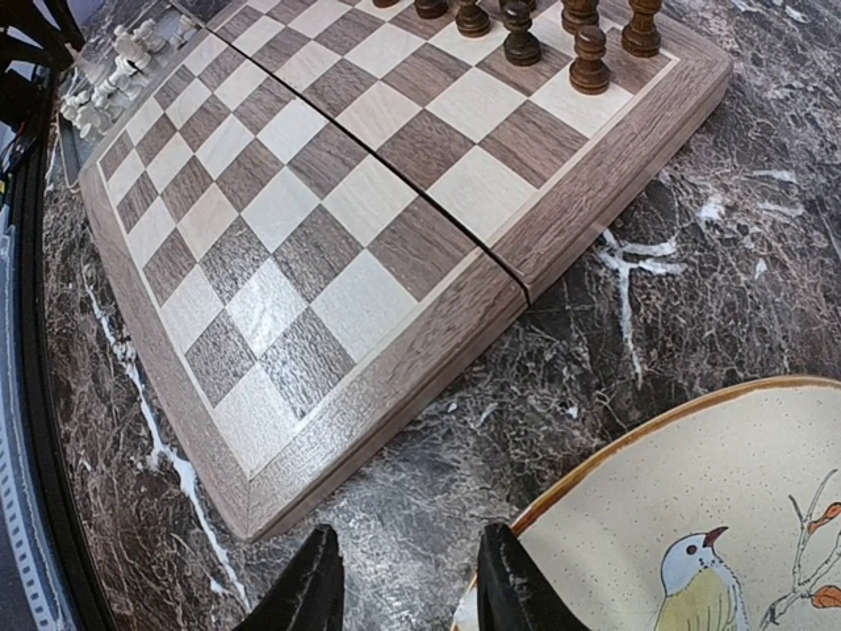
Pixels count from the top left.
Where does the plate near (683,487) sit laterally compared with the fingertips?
89 mm to the right.
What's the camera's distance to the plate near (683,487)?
121 mm.
